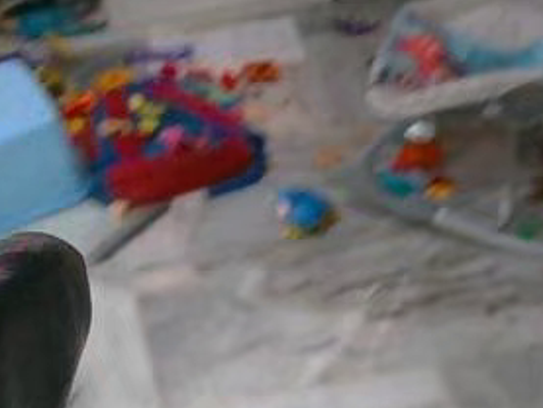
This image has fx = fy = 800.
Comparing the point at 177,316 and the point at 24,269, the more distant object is the point at 177,316.
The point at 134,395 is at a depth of 110 cm.
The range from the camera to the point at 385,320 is 115 cm.
